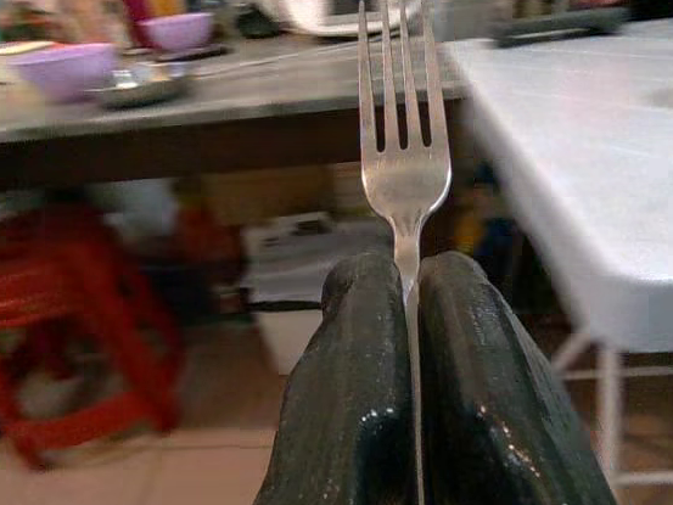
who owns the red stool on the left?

can't tell from the photo

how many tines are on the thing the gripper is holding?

it has four tines.

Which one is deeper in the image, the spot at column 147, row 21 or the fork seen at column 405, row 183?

the spot at column 147, row 21

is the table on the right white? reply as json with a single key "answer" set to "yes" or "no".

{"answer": "yes"}

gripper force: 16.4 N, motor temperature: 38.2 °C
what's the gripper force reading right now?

16.4 N

